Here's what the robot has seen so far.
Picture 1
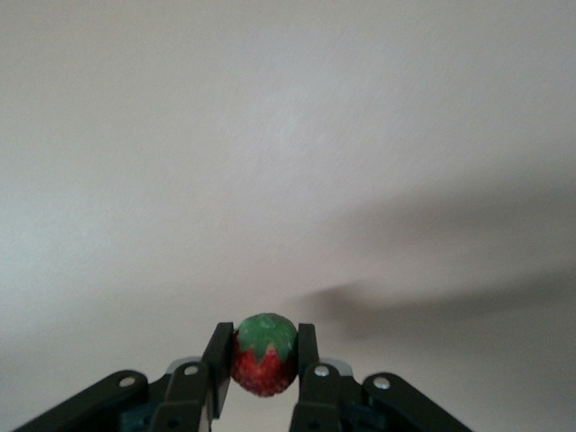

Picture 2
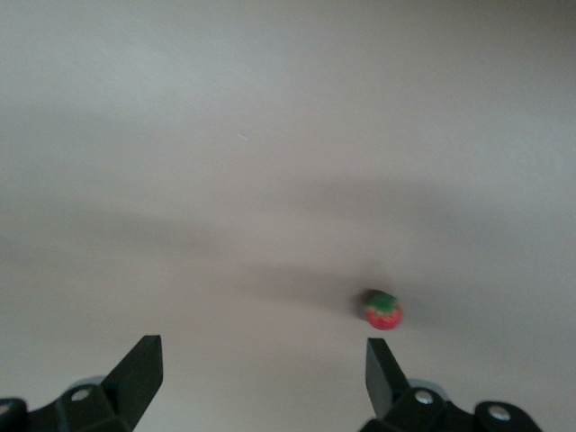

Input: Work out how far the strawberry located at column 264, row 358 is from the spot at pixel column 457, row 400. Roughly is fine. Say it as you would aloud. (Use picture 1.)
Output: One hundred thirty-two millimetres
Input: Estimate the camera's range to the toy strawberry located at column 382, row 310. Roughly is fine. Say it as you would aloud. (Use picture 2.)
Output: Three hundred four millimetres
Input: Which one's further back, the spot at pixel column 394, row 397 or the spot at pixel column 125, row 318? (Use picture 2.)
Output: The spot at pixel column 125, row 318
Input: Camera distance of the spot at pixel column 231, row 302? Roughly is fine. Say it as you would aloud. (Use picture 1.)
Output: Two hundred thirty-four millimetres
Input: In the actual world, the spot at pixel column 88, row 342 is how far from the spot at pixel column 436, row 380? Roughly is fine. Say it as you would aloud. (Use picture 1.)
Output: Two hundred fifty-nine millimetres
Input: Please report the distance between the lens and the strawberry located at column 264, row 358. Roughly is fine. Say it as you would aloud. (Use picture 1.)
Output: One hundred thirty-seven millimetres
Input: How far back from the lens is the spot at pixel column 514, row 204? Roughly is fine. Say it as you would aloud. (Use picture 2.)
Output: Two hundred ninety-nine millimetres
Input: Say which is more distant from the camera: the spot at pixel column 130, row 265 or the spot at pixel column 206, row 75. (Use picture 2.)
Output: The spot at pixel column 130, row 265
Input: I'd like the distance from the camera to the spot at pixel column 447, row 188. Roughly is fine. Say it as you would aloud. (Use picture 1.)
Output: One hundred eighty-four millimetres
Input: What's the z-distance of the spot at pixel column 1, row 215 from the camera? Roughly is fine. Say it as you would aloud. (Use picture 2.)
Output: Three hundred twenty-five millimetres
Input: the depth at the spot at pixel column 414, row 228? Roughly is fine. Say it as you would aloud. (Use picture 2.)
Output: Three hundred nine millimetres
